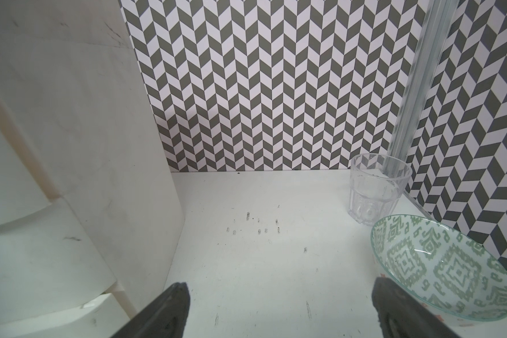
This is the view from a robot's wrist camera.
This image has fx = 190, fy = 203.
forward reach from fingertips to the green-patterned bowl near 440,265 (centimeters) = 10
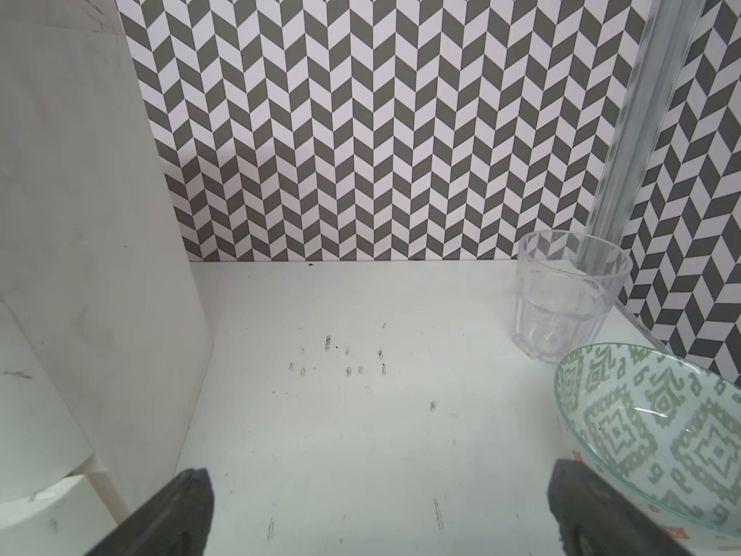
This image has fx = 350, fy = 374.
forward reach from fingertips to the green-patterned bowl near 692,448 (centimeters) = 9
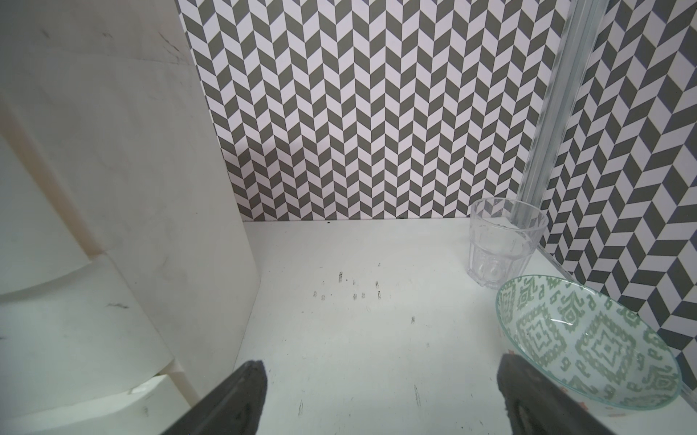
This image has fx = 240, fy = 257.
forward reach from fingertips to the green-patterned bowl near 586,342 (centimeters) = 9
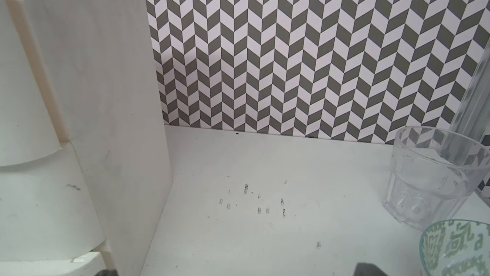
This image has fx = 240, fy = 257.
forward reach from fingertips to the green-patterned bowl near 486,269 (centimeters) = 8
